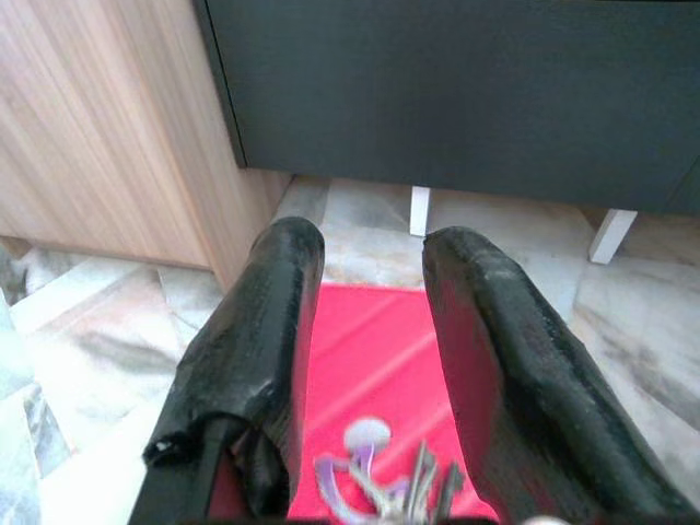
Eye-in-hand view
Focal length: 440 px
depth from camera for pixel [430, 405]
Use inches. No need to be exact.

11

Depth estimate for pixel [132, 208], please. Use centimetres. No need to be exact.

80

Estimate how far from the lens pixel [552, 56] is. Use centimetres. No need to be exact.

60

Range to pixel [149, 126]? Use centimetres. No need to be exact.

65

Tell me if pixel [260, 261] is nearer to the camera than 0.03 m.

Nope

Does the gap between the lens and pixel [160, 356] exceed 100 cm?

Nope

